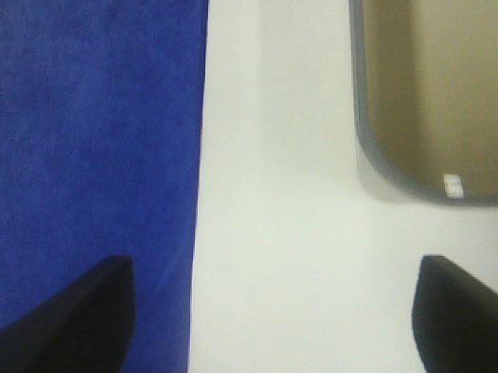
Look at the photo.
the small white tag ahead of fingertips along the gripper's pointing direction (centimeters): 29
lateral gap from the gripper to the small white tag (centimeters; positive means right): 17
